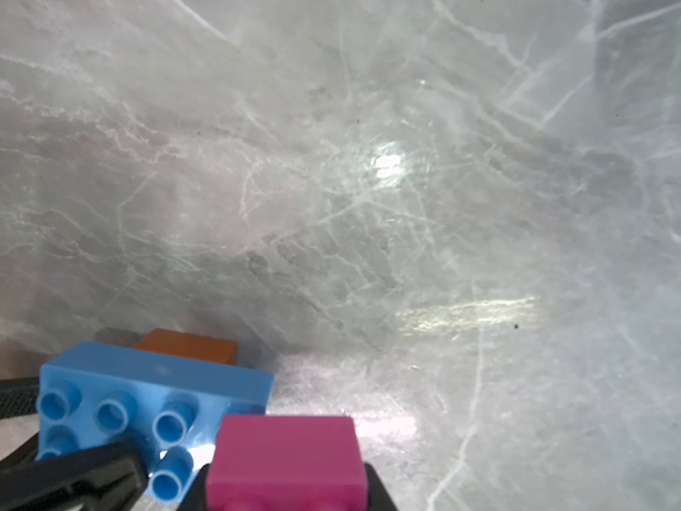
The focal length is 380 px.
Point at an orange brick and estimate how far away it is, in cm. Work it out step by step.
Pixel: (168, 342)
Edges: (143, 338), (236, 354)
Apparent size = sqrt((236 - 143)^2 + (354 - 338)^2) = 94 px
Real size ≈ 3.4 cm
Distance from the camera = focal length * real size / apparent size = 380 * 3.4 / 94 = 13.7 cm
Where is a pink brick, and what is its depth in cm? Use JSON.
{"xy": [286, 490], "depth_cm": 7.4}
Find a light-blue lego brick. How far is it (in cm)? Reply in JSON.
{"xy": [115, 393], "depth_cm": 10.4}
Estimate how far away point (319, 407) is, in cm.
14.1
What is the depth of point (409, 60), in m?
0.122
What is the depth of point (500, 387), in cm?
13.4
